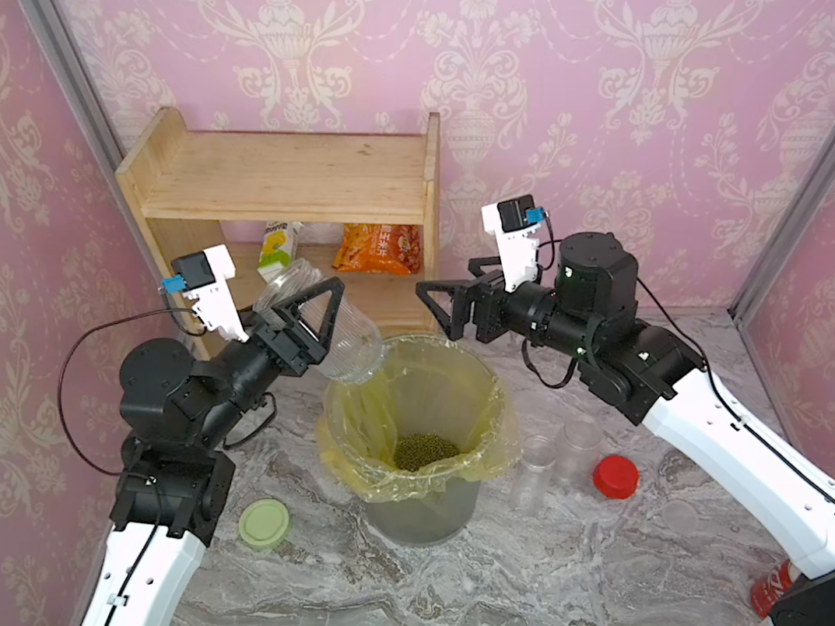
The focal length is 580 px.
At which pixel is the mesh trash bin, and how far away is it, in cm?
(436, 515), 82.1 cm
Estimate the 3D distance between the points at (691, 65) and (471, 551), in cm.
81.1
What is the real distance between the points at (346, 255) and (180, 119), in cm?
31.4
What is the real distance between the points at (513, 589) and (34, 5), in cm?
105.6
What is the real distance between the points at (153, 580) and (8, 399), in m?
0.48
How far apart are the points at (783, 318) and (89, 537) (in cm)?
131.4
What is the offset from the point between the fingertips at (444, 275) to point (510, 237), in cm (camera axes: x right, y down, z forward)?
6.5, -2.5, -8.9
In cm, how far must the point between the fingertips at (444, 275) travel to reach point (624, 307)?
22.8
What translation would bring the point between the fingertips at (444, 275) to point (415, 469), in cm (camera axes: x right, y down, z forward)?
-3.4, 23.0, 0.6
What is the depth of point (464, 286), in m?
0.58
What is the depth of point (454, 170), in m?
0.99
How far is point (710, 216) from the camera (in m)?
1.08
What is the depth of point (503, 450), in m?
0.74
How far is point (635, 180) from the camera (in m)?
1.02
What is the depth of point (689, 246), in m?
1.13
